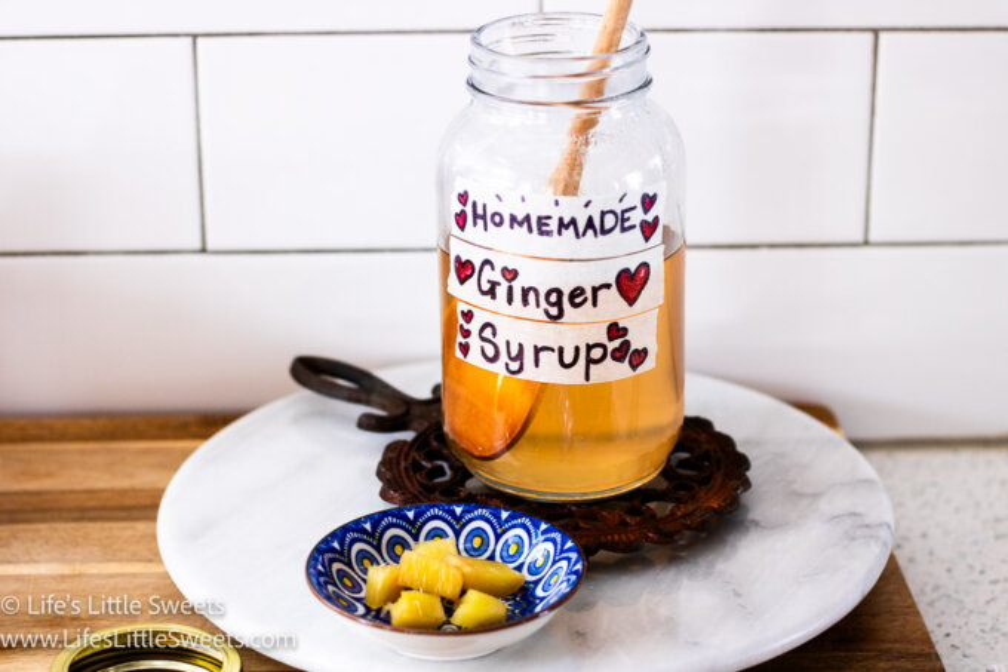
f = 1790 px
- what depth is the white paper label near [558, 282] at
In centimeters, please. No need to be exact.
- roughly 65 cm
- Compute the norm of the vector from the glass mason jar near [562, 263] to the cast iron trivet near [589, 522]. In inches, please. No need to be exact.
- roughly 4 in
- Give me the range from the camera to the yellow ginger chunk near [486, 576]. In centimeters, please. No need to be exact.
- roughly 62 cm
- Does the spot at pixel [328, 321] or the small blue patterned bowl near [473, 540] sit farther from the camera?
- the spot at pixel [328, 321]
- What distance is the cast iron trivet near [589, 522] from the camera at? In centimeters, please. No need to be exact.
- roughly 67 cm
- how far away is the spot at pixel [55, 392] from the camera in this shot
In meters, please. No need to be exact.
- roughly 0.85 m
